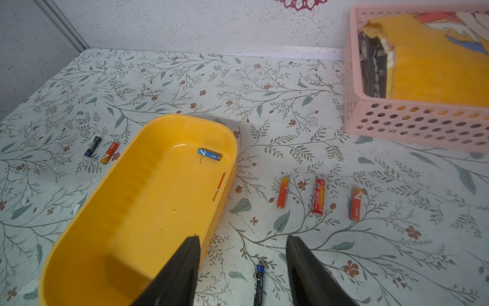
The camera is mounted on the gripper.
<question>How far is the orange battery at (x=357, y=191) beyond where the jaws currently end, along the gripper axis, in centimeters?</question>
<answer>13 cm.</answer>
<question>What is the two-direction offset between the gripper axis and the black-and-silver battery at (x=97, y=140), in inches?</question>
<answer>Left: 12 in, down: 2 in.</answer>
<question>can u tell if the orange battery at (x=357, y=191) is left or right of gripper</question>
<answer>Right.</answer>
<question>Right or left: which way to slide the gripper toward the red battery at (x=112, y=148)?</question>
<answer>Left.</answer>
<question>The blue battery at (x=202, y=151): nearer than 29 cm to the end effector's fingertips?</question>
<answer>Yes.</answer>
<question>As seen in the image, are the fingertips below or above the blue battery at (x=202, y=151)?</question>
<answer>Below.</answer>
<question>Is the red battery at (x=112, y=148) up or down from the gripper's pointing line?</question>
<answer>Down.</answer>
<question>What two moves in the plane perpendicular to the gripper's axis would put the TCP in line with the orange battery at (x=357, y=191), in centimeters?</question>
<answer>Right: 16 cm, down: 7 cm.</answer>
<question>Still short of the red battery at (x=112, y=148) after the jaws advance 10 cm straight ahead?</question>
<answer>Yes.</answer>
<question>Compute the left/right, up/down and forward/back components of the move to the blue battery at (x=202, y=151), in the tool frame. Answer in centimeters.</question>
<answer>Left: 7 cm, down: 5 cm, forward: 21 cm.</answer>
